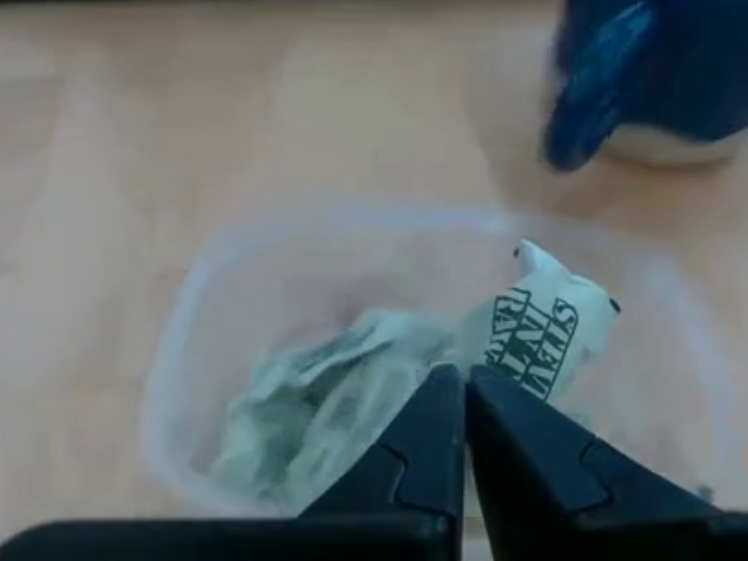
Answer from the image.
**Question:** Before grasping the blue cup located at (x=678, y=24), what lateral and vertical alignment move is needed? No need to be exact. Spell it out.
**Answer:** right by three inches / up by three inches

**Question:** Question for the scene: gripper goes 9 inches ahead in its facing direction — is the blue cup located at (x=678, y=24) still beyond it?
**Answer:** no

